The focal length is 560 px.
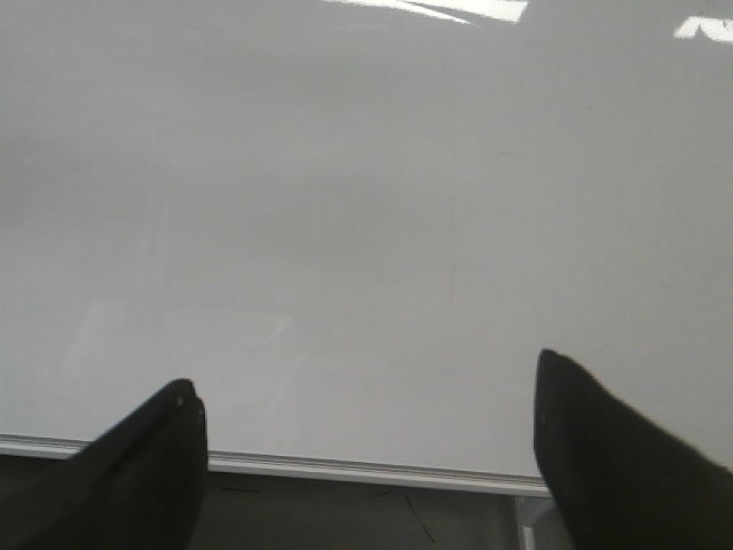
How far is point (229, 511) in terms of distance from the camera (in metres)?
1.09

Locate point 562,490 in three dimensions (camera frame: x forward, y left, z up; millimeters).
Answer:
(104, -36, -42)

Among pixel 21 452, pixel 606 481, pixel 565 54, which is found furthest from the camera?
pixel 21 452

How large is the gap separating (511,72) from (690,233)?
0.511 feet

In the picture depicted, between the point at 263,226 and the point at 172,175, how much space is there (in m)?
0.06

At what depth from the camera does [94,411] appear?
16.68 inches

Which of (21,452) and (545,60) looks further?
(21,452)

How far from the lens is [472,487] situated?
43.5 cm

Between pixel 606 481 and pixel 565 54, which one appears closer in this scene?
pixel 606 481

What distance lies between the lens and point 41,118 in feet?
1.12

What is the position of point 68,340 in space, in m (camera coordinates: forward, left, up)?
(0.400, 0.207, -0.055)

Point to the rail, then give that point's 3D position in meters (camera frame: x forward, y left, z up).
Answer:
(378, 470), at (0.439, -0.012, -0.162)

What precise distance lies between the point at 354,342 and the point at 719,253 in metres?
0.24

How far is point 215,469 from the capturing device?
43.4 centimetres

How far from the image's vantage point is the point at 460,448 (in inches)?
16.95

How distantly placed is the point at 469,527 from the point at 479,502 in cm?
5.5

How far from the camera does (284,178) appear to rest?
0.35 meters

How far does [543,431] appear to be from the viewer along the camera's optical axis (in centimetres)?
11.3
